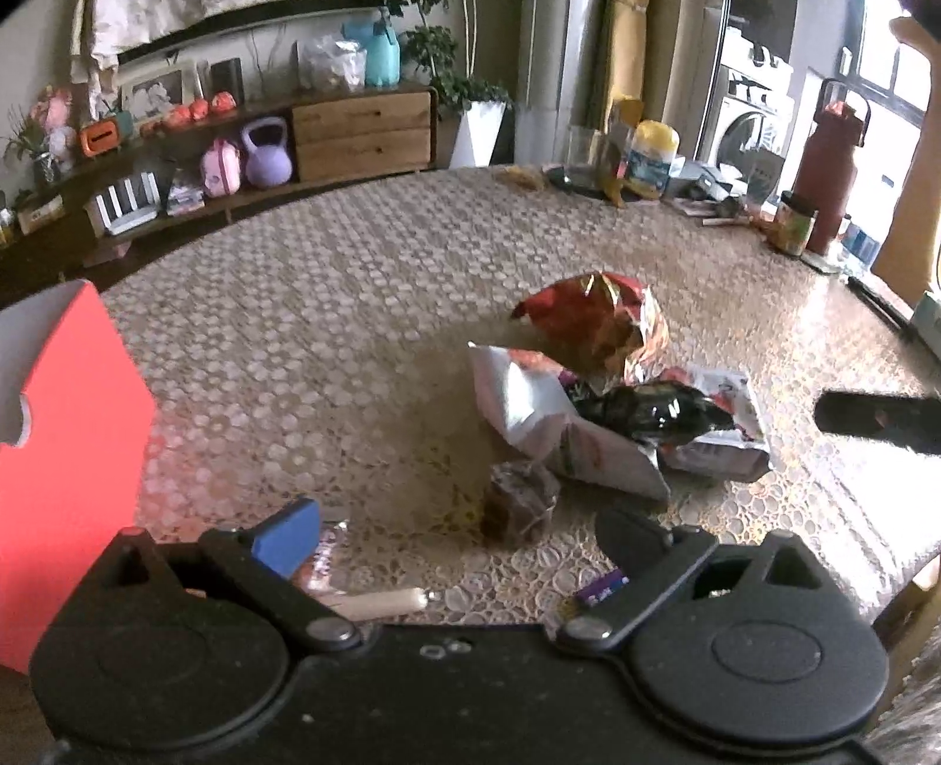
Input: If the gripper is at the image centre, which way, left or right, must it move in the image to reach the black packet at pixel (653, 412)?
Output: right
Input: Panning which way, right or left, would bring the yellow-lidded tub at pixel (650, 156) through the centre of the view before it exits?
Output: right
